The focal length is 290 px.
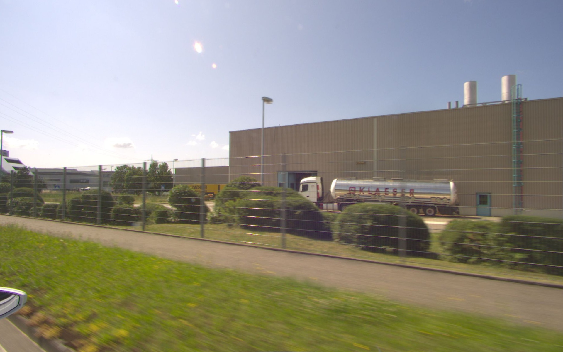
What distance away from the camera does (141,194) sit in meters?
9.13

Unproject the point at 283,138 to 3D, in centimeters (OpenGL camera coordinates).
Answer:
(23, 530, -3743)

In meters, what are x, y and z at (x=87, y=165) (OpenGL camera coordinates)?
(-7.25, 0.58, -10.77)

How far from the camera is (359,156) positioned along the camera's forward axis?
32883 millimetres

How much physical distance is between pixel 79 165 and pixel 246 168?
29.1 meters

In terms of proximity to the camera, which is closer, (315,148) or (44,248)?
(44,248)

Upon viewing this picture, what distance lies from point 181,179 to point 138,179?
2.01 meters

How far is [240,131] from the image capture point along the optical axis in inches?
1599

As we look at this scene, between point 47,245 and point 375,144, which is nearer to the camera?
point 47,245

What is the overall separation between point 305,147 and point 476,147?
17961 mm

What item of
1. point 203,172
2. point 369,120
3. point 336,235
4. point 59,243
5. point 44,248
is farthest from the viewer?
point 369,120

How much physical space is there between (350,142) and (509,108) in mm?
14913

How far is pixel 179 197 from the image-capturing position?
1356 centimetres

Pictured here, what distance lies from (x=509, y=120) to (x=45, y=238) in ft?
111

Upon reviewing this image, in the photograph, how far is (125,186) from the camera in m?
9.54

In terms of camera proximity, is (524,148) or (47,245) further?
(524,148)

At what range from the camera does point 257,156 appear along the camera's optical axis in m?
39.2

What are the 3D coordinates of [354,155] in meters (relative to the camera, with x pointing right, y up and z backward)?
(8.32, 2.87, -33.17)

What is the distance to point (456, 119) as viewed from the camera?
2860 cm

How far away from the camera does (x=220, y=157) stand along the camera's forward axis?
7429 mm

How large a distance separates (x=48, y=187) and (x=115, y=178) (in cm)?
488

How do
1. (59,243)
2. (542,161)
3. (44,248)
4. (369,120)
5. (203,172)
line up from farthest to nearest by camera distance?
1. (369,120)
2. (542,161)
3. (203,172)
4. (59,243)
5. (44,248)

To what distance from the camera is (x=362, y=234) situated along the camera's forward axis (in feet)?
27.6
